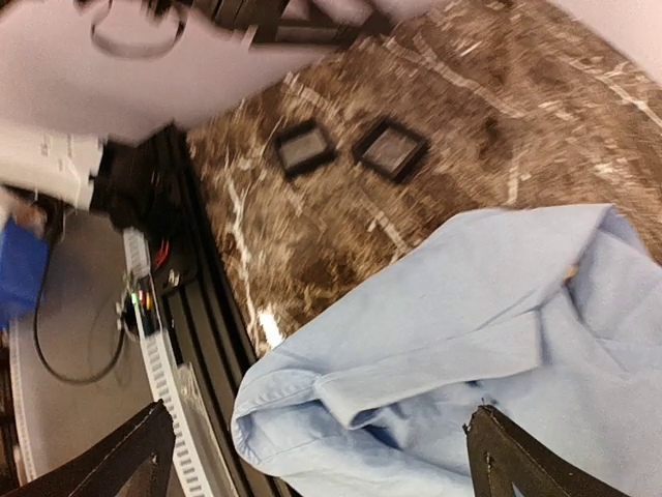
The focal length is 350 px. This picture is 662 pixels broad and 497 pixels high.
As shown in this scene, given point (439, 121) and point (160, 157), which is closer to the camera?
point (439, 121)

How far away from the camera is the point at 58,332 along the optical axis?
45.5 centimetres

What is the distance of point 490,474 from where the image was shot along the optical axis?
0.078m

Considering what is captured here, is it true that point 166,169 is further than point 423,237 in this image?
Yes

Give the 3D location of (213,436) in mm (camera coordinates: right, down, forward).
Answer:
(-117, 203, 336)

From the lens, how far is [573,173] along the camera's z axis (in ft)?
1.098

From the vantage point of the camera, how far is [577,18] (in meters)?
0.417

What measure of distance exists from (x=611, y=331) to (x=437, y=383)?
215mm

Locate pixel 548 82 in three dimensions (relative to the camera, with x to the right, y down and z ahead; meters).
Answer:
(0.317, -0.233, 0.387)

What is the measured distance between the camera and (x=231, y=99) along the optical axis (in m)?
0.568

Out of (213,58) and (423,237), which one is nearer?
(423,237)

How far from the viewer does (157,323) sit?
1.338 ft

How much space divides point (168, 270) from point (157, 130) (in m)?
0.286

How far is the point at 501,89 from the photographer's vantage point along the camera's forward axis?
402mm

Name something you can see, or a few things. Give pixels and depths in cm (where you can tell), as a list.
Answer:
- crumpled garment (455, 331): 22.5 cm
- brooch (569, 273)

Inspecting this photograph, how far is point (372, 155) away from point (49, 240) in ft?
2.009

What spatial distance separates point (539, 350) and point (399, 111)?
338 millimetres

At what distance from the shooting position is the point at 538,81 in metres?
0.392
